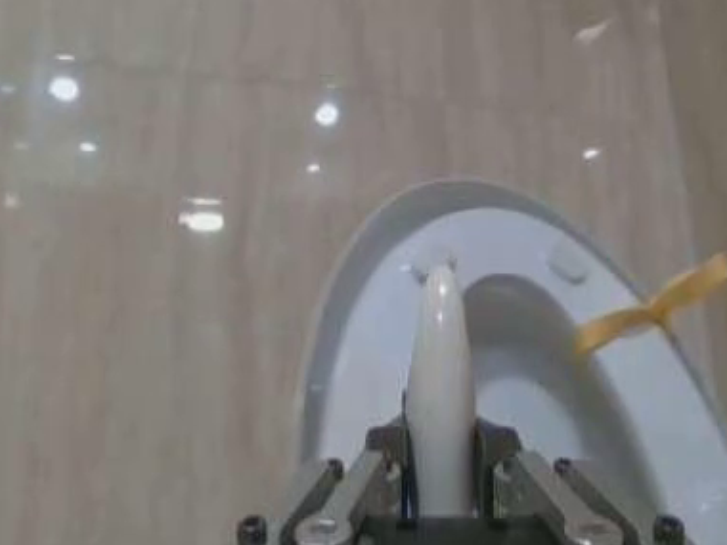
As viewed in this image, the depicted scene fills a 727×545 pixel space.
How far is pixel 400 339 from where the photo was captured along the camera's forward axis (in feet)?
1.641

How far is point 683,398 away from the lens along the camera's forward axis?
1.693ft

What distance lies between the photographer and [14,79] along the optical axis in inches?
33.95

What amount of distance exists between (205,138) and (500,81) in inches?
18.43

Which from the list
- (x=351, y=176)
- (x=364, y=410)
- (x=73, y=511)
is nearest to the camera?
(x=364, y=410)

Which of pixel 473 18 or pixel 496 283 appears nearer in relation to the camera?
pixel 496 283

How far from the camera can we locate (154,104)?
883 millimetres

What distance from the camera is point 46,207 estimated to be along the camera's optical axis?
818 millimetres

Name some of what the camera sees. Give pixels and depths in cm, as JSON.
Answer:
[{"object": "toilet brush", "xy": [437, 358], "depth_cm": 18.8}]

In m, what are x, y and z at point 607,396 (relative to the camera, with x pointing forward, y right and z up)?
(0.521, 0.212, -0.081)

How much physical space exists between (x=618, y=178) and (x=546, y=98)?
15.6 cm

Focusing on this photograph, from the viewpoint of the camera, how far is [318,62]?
94.7 centimetres

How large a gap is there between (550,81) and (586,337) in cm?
57.6

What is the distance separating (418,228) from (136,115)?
1.590ft

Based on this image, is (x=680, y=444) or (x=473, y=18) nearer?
(x=680, y=444)

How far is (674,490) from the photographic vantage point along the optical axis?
1.566ft

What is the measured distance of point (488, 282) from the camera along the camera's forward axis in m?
0.538

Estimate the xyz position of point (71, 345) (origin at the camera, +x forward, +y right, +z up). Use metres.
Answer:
(0.774, -0.346, -0.065)
